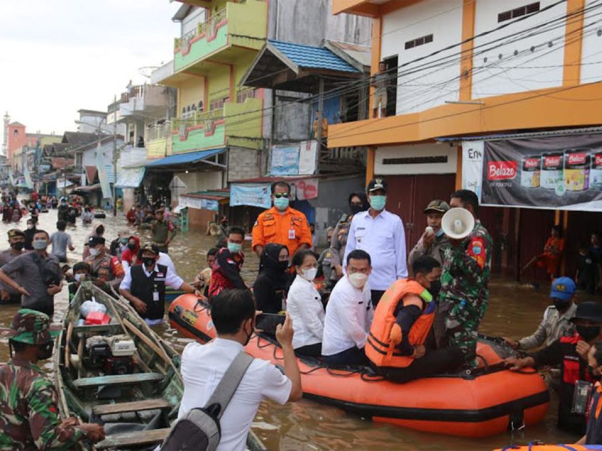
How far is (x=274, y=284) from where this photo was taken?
7.87 metres

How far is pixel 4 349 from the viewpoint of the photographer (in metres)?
9.12

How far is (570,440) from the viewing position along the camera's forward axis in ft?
19.3

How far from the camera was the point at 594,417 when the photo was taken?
3686 millimetres

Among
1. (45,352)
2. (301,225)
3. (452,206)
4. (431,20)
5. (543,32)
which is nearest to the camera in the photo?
(45,352)

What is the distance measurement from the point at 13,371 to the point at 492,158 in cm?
1147

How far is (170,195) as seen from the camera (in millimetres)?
39059

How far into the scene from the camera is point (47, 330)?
3.63 metres

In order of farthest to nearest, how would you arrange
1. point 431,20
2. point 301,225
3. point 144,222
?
point 144,222, point 431,20, point 301,225

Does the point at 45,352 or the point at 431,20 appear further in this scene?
the point at 431,20

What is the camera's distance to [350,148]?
71.8 ft

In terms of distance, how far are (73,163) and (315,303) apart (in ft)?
232

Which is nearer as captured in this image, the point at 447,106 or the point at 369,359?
the point at 369,359

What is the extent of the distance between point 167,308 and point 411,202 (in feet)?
27.9

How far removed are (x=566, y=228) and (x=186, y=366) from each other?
13393mm

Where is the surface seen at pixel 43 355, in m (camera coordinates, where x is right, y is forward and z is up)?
(-1.57, 3.70, -0.79)

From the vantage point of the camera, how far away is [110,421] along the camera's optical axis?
5.36 m

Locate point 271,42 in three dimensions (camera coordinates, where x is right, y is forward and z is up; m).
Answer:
(-0.99, 20.55, 6.19)

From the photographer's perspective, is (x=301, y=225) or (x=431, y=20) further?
(x=431, y=20)

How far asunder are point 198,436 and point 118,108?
2207 inches

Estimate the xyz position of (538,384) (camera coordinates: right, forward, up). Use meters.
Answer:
(2.40, 6.14, -1.61)

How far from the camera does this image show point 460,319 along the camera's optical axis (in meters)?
5.96

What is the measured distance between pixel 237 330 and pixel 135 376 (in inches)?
135
